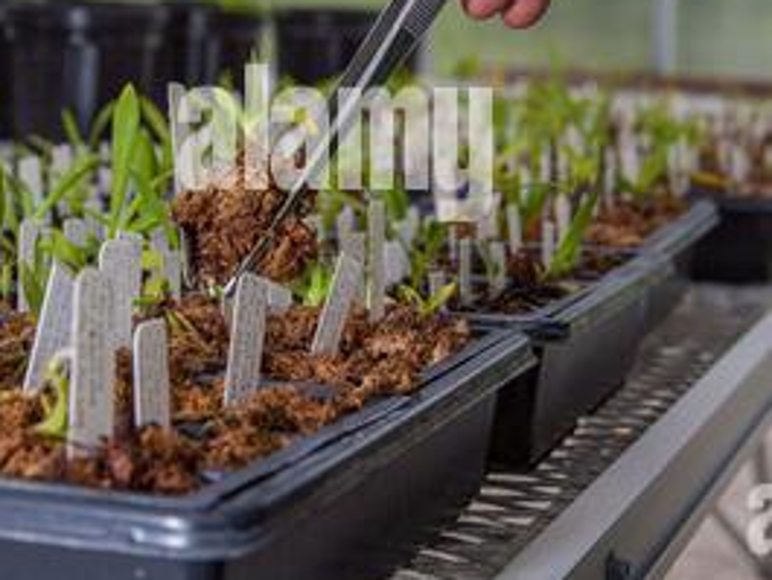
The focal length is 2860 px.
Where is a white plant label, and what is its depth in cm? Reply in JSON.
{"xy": [91, 365], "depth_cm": 103.0}
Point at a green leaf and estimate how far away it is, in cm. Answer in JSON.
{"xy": [123, 155], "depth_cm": 130.0}
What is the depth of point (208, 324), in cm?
121.8
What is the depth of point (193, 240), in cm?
127.1
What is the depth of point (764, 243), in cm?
178.2
